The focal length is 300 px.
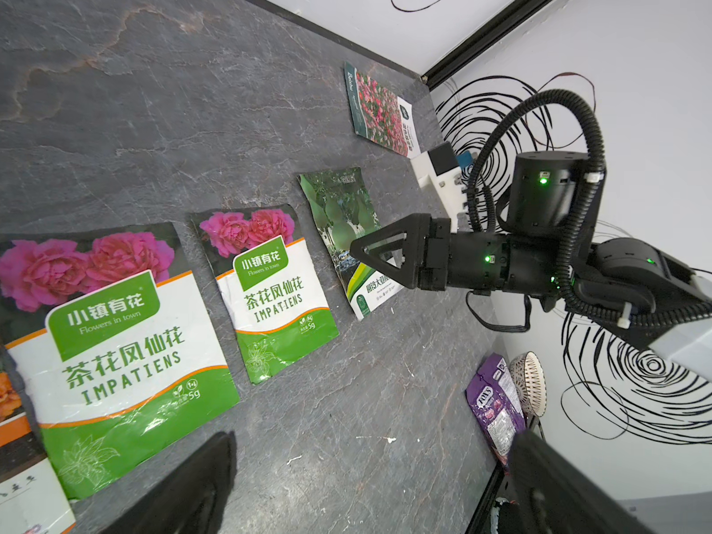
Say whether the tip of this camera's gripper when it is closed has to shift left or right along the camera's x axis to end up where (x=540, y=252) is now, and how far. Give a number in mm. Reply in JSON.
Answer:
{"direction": "right", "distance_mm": 168}

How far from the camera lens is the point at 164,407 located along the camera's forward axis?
0.716 feet

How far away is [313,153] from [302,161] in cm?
2.2

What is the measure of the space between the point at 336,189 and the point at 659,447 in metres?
0.764

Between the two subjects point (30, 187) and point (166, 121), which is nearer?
point (30, 187)

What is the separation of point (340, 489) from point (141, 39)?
0.430 metres

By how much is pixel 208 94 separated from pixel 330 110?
167 mm

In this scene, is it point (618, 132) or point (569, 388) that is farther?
point (569, 388)

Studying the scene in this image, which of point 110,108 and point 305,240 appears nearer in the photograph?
point 110,108

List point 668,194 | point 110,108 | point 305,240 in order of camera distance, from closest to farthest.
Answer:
point 110,108 < point 305,240 < point 668,194

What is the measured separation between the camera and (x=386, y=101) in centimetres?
52.0

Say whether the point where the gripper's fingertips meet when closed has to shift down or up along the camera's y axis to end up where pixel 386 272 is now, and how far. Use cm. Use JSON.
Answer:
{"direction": "up", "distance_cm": 4.6}

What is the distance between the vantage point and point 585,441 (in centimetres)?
63.0

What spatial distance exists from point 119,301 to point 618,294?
37.1 centimetres

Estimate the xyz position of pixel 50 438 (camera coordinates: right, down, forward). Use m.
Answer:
(-0.175, 0.092, 0.179)

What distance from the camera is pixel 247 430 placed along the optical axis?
0.837 feet

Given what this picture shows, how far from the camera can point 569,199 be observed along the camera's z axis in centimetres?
23.8

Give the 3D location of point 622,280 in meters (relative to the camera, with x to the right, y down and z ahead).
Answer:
(0.218, 0.010, 0.232)

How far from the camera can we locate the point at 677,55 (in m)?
0.446

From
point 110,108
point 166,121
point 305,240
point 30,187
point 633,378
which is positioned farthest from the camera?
point 633,378

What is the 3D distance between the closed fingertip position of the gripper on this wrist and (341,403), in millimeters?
246

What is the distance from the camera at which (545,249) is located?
270mm

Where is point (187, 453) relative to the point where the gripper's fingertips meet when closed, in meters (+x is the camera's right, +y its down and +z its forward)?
(-0.128, 0.077, 0.130)

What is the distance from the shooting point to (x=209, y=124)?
0.292 meters

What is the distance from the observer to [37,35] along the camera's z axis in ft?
0.723

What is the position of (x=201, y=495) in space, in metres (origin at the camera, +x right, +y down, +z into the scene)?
(-0.039, 0.054, 0.077)

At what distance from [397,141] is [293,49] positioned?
0.204 m
